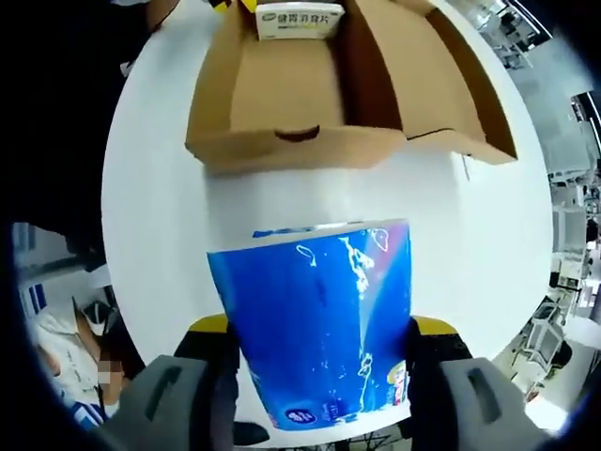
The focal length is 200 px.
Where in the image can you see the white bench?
(160, 235)

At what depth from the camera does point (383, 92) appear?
13.5 centimetres

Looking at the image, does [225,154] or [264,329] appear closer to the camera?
[264,329]

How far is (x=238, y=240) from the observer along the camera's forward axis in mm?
200

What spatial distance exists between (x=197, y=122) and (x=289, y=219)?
0.130m

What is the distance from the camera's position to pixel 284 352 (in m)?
0.063

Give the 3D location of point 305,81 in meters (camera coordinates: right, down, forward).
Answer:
(-0.010, -0.188, 0.201)

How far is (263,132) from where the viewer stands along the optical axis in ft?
0.365

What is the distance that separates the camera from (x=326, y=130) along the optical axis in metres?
0.113

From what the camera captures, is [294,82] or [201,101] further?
[294,82]

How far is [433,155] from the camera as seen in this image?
22.3 centimetres

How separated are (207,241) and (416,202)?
0.251 metres

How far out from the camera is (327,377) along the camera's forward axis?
0.065m

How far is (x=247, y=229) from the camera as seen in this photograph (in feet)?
0.659

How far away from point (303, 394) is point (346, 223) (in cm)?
16.9

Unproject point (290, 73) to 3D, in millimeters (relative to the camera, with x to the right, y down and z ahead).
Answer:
(-29, -202, 199)

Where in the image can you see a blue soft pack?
(315,319)

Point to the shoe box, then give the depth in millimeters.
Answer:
(310,89), 202 millimeters

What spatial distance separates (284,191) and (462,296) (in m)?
0.305

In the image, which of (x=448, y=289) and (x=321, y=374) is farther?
(x=448, y=289)
